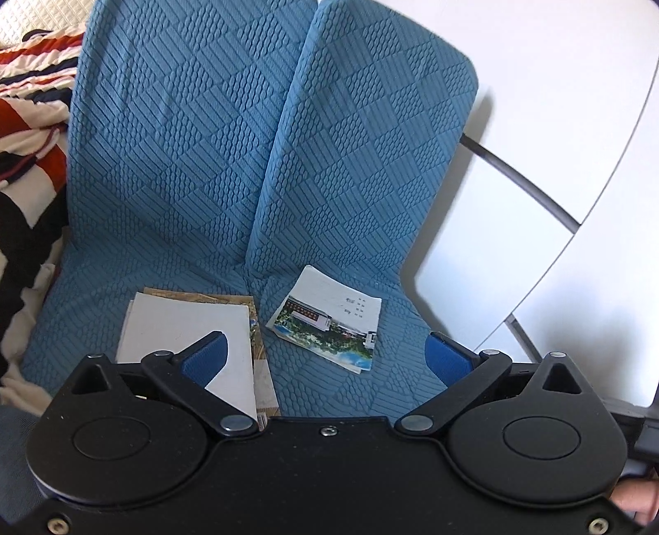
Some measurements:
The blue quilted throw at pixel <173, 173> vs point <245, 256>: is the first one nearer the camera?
yes
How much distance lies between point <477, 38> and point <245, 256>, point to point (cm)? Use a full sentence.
Point <477, 38> and point <245, 256> sit about 77.4 centimeters from each other.
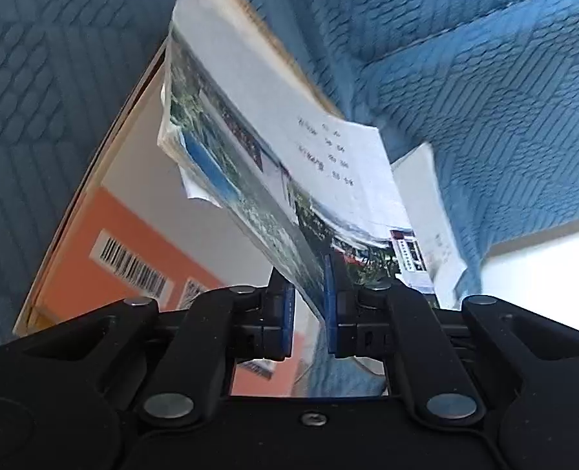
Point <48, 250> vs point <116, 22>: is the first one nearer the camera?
yes
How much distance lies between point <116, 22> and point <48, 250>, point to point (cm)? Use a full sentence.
Point <116, 22> and point <48, 250> sit about 13.5 centimeters from each other.
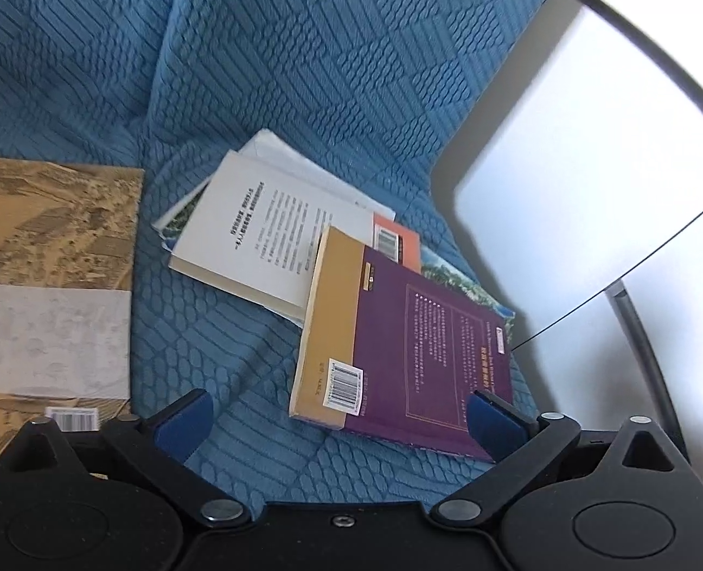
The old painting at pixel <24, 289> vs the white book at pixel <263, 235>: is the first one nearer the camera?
yes
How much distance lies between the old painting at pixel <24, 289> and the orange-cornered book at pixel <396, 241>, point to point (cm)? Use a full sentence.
The old painting at pixel <24, 289> and the orange-cornered book at pixel <396, 241> sit about 33.1 centimeters from each other.
